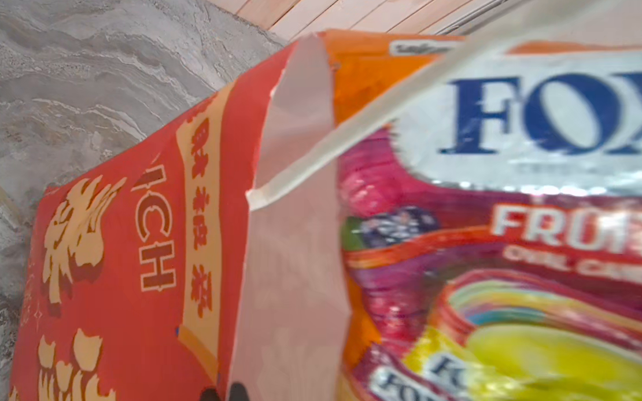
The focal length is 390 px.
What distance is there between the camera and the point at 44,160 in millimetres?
284

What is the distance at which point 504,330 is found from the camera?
0.425 ft

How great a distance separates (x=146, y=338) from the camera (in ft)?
0.357

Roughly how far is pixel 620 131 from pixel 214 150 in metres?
0.096

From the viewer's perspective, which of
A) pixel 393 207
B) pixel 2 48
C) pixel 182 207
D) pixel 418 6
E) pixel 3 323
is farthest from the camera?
pixel 418 6

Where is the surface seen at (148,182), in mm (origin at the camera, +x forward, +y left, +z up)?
(119, 57, 5)

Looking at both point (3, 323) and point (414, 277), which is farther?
point (3, 323)

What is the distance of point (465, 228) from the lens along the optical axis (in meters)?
0.125

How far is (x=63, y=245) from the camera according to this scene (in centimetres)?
16.7

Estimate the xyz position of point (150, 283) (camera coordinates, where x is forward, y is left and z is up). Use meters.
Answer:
(0.111, 0.052, -0.024)

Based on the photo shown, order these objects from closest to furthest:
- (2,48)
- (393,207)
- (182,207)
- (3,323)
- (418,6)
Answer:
(182,207), (393,207), (3,323), (2,48), (418,6)

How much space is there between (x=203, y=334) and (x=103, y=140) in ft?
1.012

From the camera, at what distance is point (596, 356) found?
128mm

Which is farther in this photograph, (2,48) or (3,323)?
(2,48)

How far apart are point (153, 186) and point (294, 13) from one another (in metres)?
0.527

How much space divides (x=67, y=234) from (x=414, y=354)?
156 mm

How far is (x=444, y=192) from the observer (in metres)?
0.123

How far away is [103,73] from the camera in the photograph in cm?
34.7

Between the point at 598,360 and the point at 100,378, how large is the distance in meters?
0.149

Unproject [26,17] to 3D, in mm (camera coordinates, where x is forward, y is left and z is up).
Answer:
(295, 266, 157)

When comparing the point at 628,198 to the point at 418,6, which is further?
the point at 418,6

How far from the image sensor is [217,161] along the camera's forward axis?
9.8 centimetres
